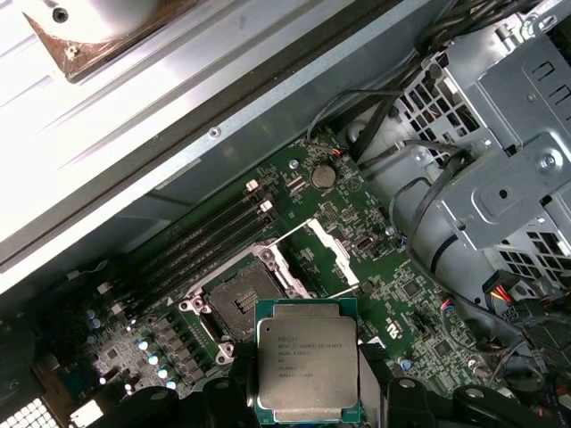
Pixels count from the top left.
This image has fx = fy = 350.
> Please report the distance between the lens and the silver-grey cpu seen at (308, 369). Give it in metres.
0.146
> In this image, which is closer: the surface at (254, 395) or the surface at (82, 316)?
surface at (254, 395)
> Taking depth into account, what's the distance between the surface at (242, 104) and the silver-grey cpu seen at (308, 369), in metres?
0.117
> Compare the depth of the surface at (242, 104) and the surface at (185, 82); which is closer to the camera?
surface at (242, 104)
